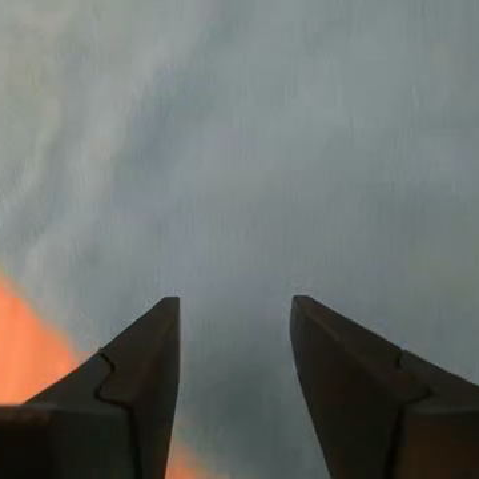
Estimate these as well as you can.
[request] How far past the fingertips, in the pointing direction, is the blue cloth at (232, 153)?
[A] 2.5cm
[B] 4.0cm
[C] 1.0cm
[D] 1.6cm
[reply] [B]
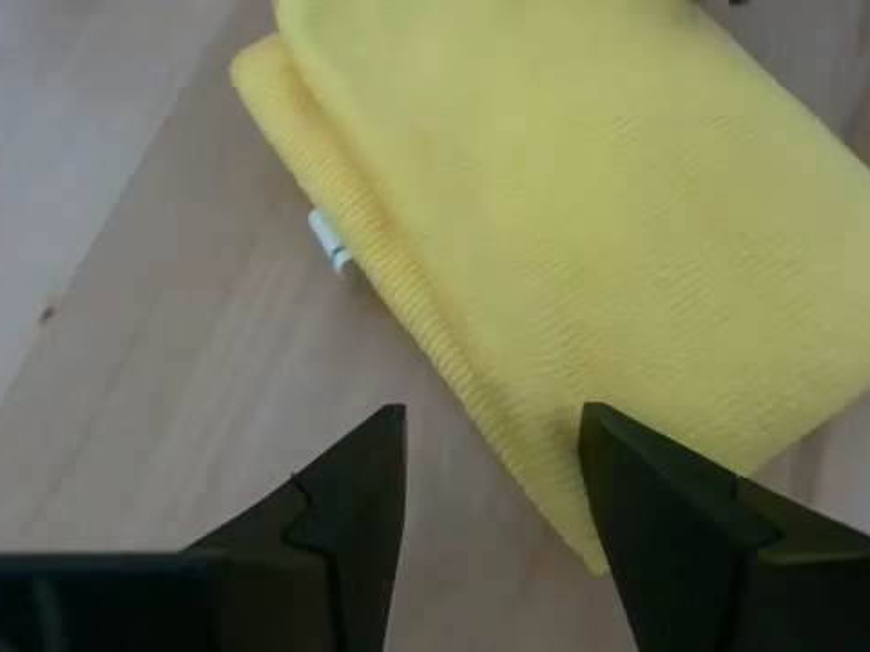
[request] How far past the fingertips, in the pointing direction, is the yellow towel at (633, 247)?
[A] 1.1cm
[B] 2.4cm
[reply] [B]
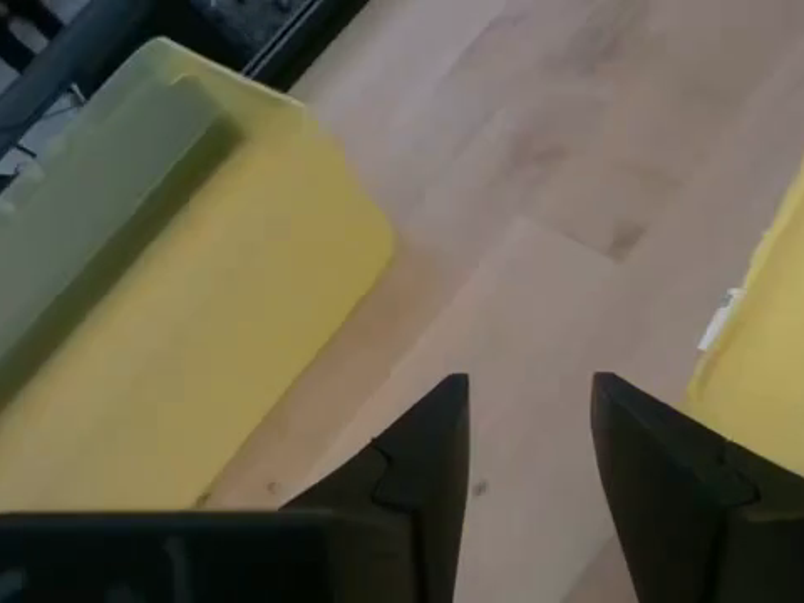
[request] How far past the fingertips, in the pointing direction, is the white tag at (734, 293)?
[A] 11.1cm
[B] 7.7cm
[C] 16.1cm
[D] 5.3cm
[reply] [D]
